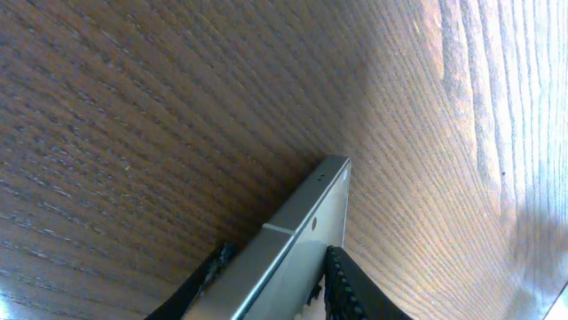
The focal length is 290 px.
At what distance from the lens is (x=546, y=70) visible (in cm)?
18.6

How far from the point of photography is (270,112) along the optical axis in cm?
9.0

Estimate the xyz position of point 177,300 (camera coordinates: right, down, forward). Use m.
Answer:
(-0.024, 0.031, 0.062)

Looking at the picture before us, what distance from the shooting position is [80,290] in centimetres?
7.8

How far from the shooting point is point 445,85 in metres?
0.133

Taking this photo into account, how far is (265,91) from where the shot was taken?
87 millimetres

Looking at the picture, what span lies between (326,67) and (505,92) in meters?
0.135

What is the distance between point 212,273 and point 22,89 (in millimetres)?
59

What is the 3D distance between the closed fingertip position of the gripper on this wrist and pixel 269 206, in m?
0.019

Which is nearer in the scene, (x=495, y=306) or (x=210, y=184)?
(x=210, y=184)

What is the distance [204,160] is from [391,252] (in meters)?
0.121

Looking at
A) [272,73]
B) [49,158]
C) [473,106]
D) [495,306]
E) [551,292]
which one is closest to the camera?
[49,158]

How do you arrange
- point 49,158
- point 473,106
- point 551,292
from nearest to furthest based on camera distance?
point 49,158 < point 473,106 < point 551,292

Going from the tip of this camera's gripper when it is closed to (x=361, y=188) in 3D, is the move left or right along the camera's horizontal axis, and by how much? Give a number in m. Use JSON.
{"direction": "right", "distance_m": 0.034}

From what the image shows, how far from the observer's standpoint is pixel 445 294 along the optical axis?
225 mm

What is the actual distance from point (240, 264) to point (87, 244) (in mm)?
43

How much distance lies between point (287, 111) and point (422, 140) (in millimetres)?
79

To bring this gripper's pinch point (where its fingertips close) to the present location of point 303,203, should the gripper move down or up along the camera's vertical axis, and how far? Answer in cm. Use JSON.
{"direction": "up", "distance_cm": 2.2}

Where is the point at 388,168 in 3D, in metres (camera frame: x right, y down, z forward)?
(0.046, 0.004, 0.131)

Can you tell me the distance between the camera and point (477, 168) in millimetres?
179

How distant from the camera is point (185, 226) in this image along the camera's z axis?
0.289ft

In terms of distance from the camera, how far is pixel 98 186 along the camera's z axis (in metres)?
0.072

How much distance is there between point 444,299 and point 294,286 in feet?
0.689

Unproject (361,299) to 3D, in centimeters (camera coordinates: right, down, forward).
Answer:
(1.6, 3.0, 6.3)

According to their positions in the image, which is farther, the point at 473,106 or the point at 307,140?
the point at 473,106

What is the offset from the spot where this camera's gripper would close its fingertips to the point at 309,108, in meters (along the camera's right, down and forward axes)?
(0.009, -0.051, 0.002)

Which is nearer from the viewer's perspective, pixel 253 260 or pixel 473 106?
pixel 253 260
